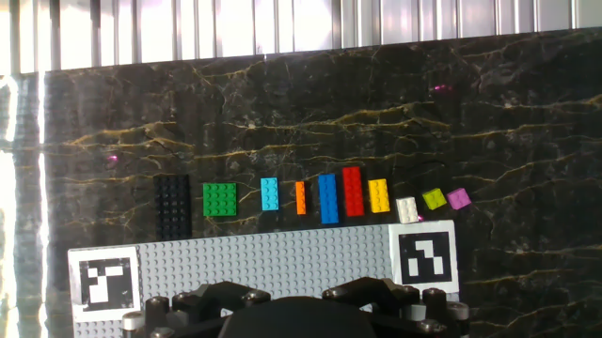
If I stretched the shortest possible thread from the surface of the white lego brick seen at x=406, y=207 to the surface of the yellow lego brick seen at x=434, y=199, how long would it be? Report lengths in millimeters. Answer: 10 mm
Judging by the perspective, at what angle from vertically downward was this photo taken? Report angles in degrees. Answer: 1°
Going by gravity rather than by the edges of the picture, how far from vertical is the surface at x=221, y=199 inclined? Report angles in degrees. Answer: 89°
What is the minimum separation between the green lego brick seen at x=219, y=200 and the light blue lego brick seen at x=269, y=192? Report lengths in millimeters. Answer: 24 mm
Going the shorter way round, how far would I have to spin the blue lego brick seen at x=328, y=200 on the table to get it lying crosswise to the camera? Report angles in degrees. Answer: 87°
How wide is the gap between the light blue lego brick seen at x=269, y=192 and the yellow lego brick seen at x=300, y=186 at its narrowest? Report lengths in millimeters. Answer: 19 mm
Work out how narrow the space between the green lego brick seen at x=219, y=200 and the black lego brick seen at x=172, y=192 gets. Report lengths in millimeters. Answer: 13 mm
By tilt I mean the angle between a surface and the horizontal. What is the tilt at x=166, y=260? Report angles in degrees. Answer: 0°
